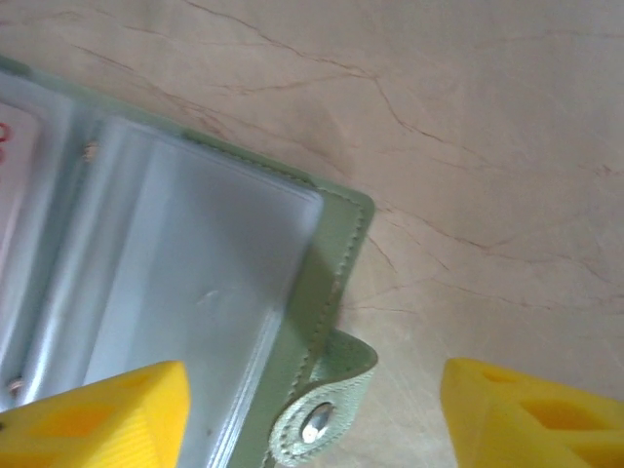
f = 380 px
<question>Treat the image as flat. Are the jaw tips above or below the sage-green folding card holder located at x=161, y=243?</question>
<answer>In the image, the jaw tips are below the sage-green folding card holder located at x=161, y=243.</answer>
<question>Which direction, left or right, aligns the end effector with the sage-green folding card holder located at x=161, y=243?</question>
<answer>Left for the sage-green folding card holder located at x=161, y=243.</answer>
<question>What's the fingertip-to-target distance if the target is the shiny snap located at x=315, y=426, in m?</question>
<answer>0.011 m, roughly.</answer>
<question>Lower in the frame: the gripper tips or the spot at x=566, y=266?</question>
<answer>The gripper tips are lower in the frame.</answer>
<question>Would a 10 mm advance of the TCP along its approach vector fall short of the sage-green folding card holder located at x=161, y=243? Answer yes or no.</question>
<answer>Yes.</answer>
